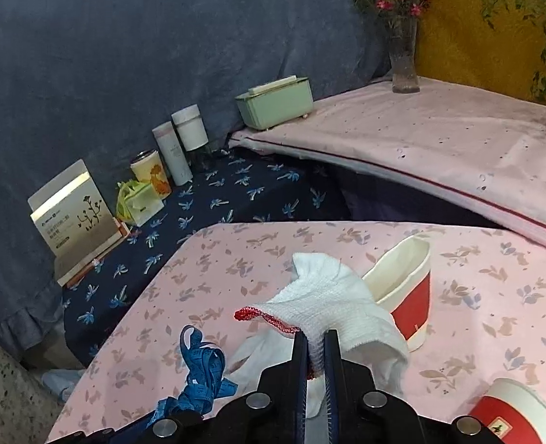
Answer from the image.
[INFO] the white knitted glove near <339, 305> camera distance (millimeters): 136
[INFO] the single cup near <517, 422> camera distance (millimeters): 114
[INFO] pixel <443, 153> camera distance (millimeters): 437
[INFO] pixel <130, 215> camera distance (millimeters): 715
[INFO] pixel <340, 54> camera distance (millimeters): 962
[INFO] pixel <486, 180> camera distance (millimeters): 337
